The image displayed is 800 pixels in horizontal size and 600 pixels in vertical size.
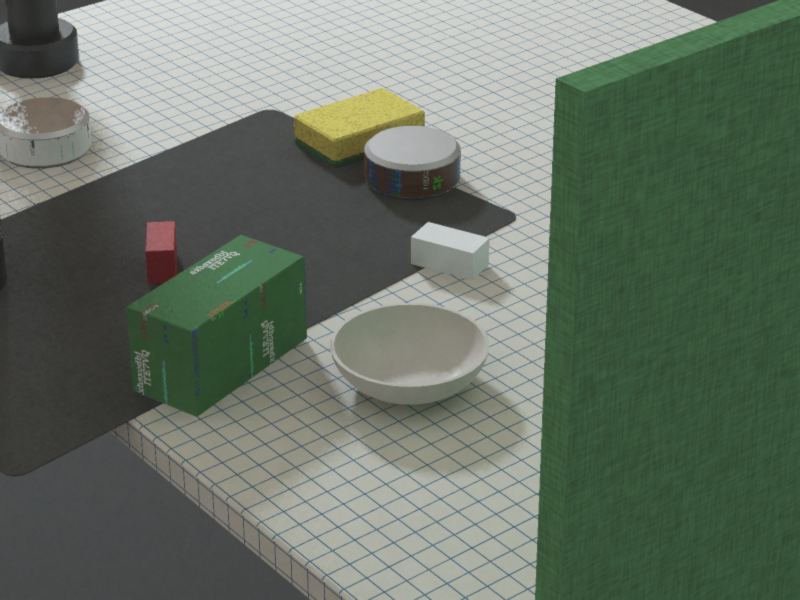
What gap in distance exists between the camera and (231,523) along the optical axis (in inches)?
55.42

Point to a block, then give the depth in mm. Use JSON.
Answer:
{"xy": [450, 251], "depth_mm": 1656}

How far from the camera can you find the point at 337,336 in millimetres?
1524

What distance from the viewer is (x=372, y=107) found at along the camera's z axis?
73.83 inches

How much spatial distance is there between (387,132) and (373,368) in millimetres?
343

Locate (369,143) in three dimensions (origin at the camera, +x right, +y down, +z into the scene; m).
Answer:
(-0.027, -0.138, 1.797)

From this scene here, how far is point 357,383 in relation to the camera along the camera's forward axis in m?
1.48

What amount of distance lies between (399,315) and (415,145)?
276 mm

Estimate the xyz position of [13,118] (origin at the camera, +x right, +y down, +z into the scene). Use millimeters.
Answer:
(-350, -164, 1846)

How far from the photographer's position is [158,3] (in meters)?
2.17

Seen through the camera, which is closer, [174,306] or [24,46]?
[174,306]

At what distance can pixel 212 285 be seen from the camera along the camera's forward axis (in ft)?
4.94

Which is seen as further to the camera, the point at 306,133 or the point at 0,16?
the point at 0,16

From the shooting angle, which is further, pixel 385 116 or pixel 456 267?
pixel 385 116

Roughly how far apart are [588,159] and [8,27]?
116.7 cm

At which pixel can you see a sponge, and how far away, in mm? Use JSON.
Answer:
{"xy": [352, 125], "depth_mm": 1842}

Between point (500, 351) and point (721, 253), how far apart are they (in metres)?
0.52

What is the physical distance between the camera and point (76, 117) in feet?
6.06

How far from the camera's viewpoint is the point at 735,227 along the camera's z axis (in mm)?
1062
